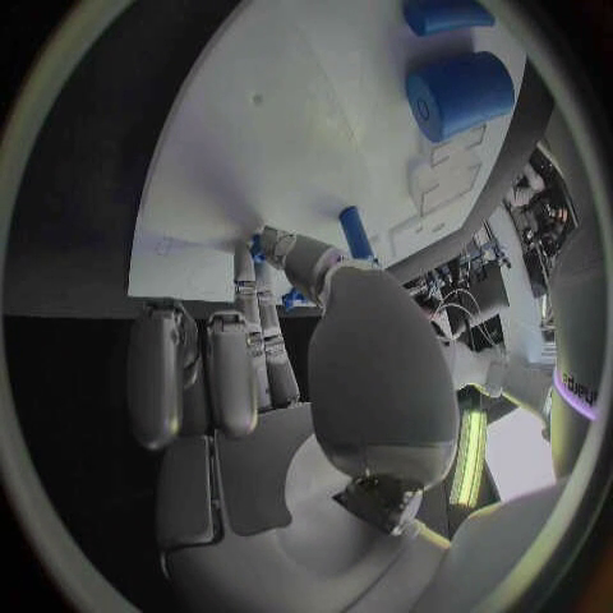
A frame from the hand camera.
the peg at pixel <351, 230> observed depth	0.122 m
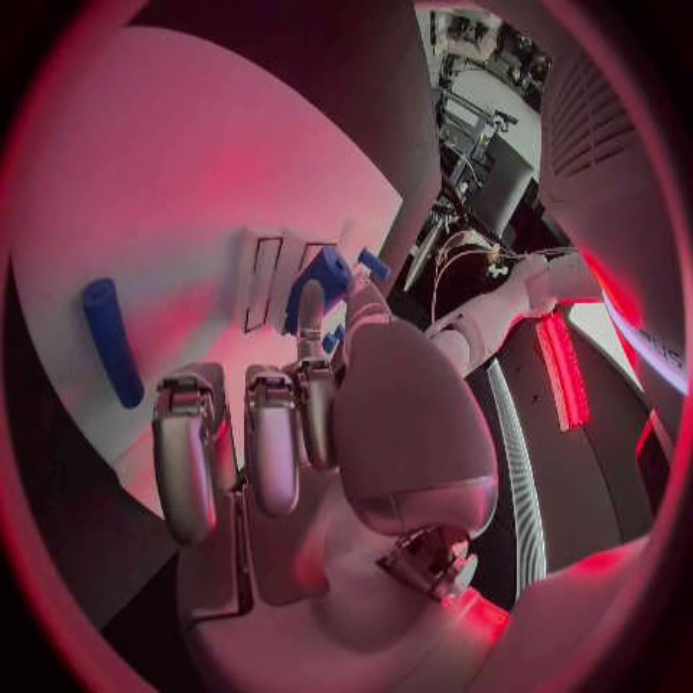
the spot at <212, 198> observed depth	0.066 m
